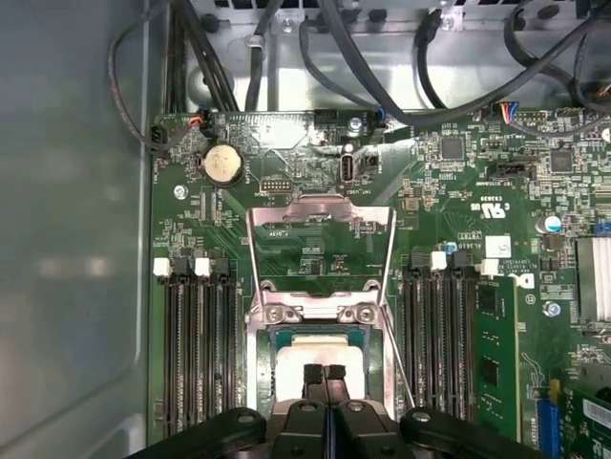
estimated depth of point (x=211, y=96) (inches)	8.6
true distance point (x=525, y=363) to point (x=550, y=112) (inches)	5.3
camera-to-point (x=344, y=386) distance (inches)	5.3
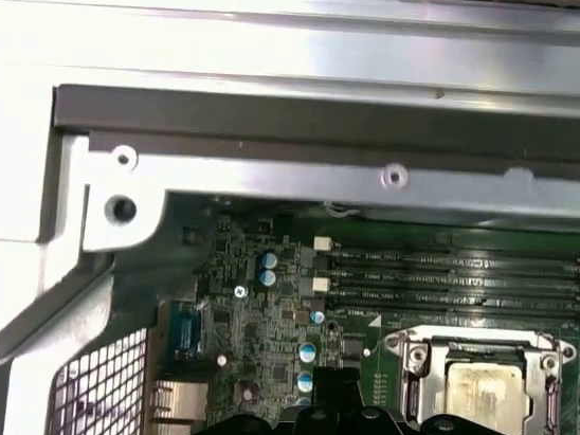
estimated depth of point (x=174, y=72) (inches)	10.2
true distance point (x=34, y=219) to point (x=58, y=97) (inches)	0.9
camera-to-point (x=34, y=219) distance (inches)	3.1
